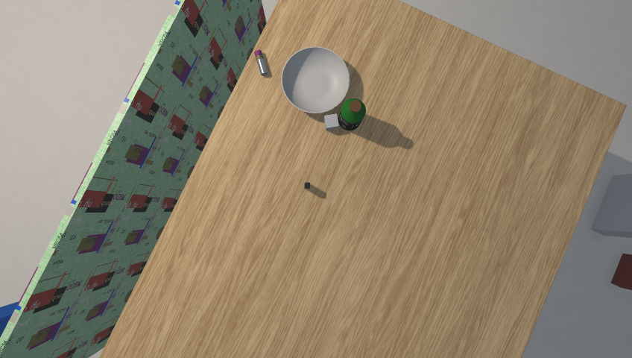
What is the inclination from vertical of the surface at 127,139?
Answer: 0 deg
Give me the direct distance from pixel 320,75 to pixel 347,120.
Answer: 8.0 inches
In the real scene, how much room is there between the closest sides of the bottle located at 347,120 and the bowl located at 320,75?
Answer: 0.6 inches
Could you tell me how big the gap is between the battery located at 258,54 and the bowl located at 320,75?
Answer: 2.1 inches
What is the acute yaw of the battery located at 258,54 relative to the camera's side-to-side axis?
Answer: 73 deg
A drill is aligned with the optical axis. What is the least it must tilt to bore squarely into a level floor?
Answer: 4 deg
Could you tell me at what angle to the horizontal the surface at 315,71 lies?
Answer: 2 deg
